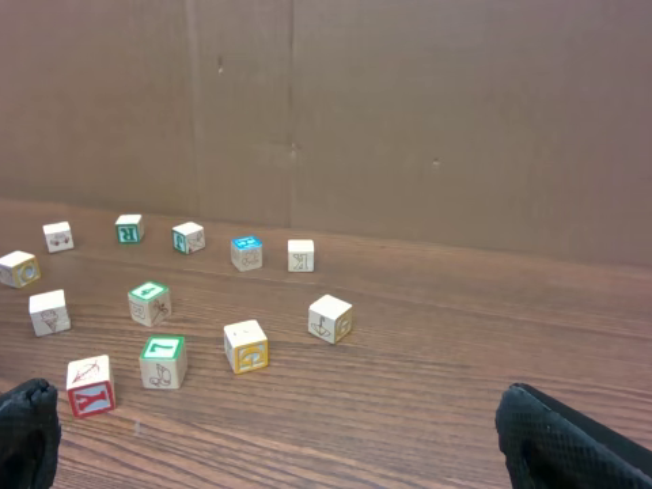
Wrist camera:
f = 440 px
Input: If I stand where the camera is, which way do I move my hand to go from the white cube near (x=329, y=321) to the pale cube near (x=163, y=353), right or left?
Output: left
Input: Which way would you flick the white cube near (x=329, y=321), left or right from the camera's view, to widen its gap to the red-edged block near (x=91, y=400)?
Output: right
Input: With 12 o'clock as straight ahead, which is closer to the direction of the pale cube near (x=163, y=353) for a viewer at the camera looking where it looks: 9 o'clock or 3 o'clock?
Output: 9 o'clock
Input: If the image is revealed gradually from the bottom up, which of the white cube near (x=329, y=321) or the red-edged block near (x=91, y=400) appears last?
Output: the white cube
